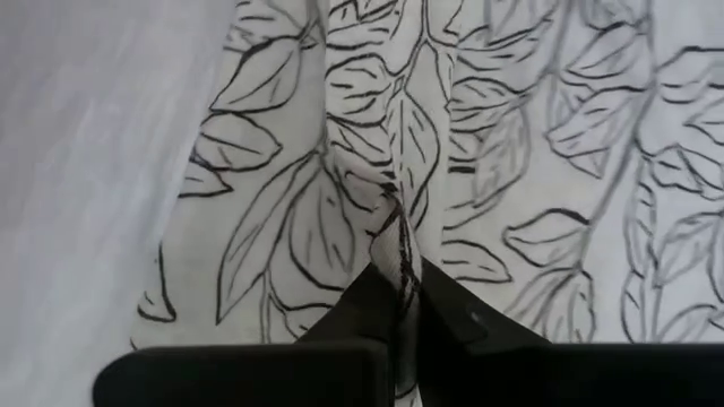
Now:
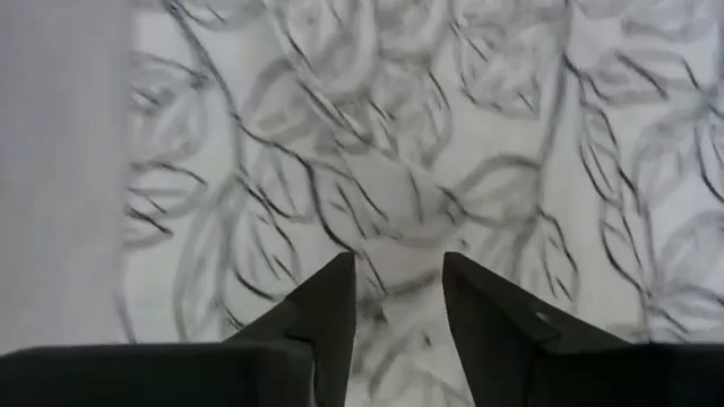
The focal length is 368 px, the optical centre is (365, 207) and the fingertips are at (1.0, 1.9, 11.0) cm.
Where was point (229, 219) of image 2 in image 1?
[297, 193]
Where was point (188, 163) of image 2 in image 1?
[270, 119]
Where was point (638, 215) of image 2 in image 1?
[653, 290]
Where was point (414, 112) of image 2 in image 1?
[499, 141]
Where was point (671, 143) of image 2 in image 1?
[694, 235]
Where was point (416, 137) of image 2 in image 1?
[495, 165]
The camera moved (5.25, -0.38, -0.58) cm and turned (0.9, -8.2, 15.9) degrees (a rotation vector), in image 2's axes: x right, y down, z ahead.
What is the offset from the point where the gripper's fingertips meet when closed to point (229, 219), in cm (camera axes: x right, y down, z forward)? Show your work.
In image 1: (297, 193)
Lens distortion: small
Without the rotation = (297, 193) rotated by (-0.9, 8.2, -15.9) degrees = (349, 211)
Disparity in x = 349 - 229 = 120 px
Pixels from centre = 349 - 365 = -16 px
Depth = (focal length * move right - pixels from centre * move ahead) / disparity = (368 * 5.25 - (-16) * (-0.58)) / 120 = (1932 - 9.28) / 120 = 1922.72 / 120 = 16.0 cm
Right of the camera = (x - centre x) * depth / focal length = (229 - 365) * 16.0 / 368 = -5.9 cm
Down from the camera = (y - centre y) * depth / focal length = (219 - 207) * 16.0 / 368 = 0.5 cm
Offset = (right, down, depth) - fingertips = (-5.9, 0.5, 16.0) - (1.0, 1.9, 11.0) = (-6.9, -1.4, 5.0) cm
Between the fingers? no
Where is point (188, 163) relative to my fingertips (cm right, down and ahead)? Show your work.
In image 1: (270, 119)
Lens distortion: small
Without the rotation = (270, 119) rotated by (-0.9, 8.2, -15.9) degrees = (305, 149)
Disparity in x = 305 - 188 = 117 px
Pixels from centre = 305 - 365 = -60 px
Depth = (focal length * move right - pixels from centre * move ahead) / disparity = (368 * 5.25 - (-60) * (-0.58)) / 117 = (1932 - 34.8) / 117 = 1897.2 / 117 = 16.2 cm
Right of the camera = (x - centre x) * depth / focal length = (188 - 365) * 16.2 / 368 = -7.8 cm
Down from the camera = (y - centre y) * depth / focal length = (163 - 207) * 16.2 / 368 = -1.9 cm
Offset = (right, down, depth) - fingertips = (-7.8, -1.9, 16.2) - (1.0, 1.9, 11.0) = (-8.8, -3.8, 5.2) cm
Between the fingers? no
